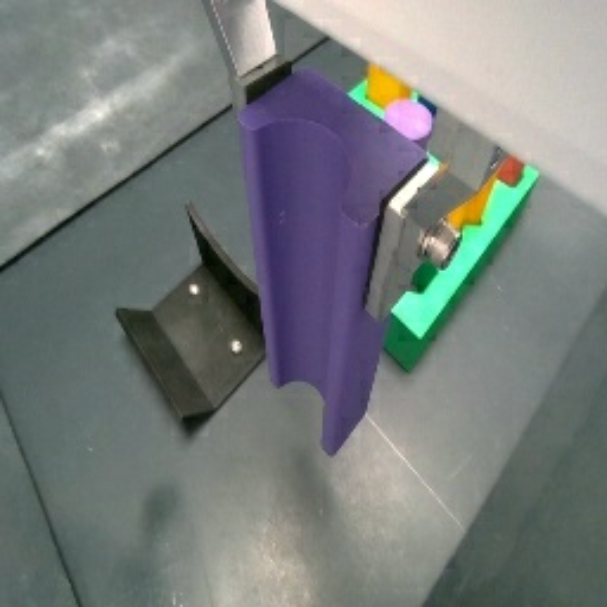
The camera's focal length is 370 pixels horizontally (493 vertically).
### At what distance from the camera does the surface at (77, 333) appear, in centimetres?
40.0cm.

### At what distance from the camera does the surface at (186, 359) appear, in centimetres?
37.2cm.

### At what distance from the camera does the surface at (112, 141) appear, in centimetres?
48.8cm.

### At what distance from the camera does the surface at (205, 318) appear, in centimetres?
39.1cm.

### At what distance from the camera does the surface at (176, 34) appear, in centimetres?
52.4cm.

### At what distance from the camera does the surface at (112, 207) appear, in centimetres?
48.2cm.

